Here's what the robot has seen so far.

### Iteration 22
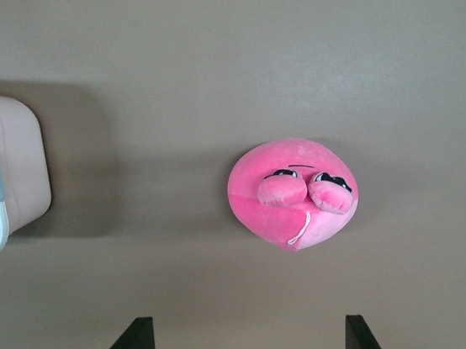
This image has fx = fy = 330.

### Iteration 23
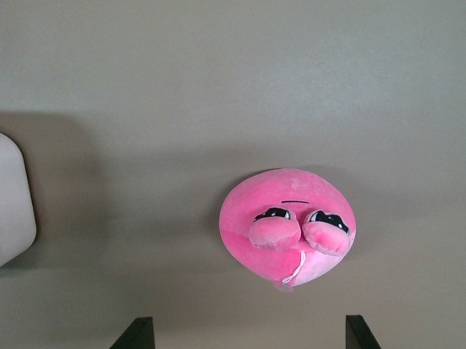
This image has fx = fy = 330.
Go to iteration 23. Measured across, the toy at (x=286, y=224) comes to 0.158 m.
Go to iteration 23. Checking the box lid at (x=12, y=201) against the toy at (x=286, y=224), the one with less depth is the toy.
